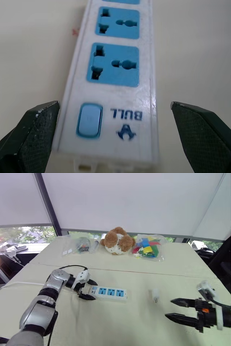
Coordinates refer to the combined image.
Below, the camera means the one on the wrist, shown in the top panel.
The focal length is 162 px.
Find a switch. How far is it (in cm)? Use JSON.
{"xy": [90, 119], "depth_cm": 8.5}
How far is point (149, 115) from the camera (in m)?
0.089
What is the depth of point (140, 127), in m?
0.086
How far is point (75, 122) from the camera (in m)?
0.085
